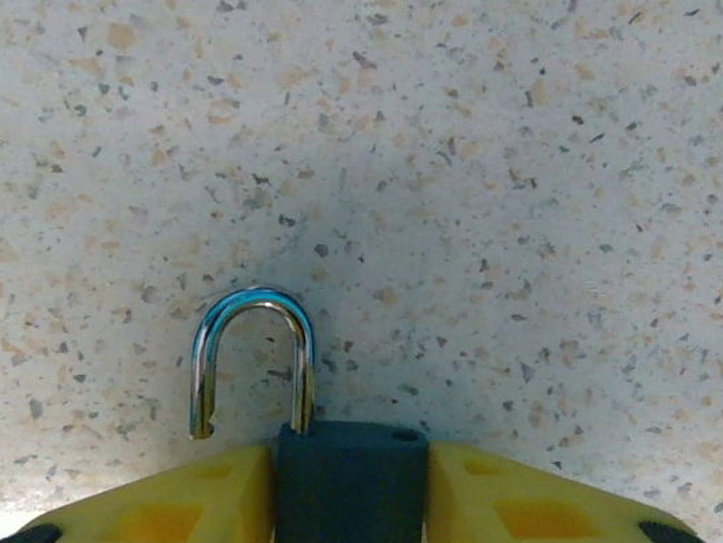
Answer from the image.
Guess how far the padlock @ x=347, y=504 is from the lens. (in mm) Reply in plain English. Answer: Approximately 83 mm.
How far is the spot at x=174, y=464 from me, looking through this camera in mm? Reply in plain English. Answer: Looks like 90 mm.
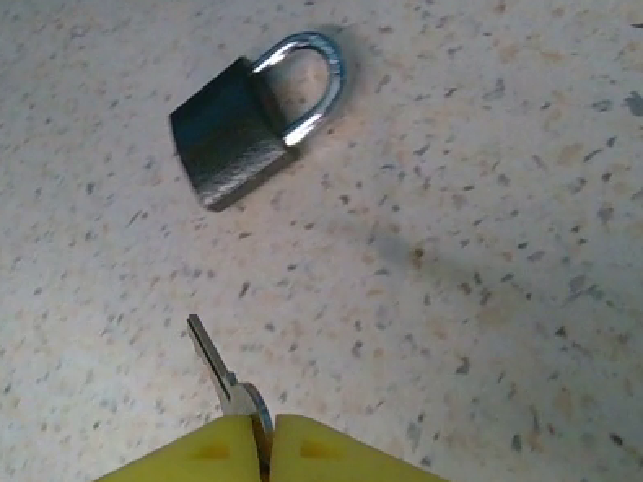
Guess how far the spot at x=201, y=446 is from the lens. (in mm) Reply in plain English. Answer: Approximately 80 mm.
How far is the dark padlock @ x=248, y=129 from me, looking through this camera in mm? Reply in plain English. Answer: Looks like 159 mm.
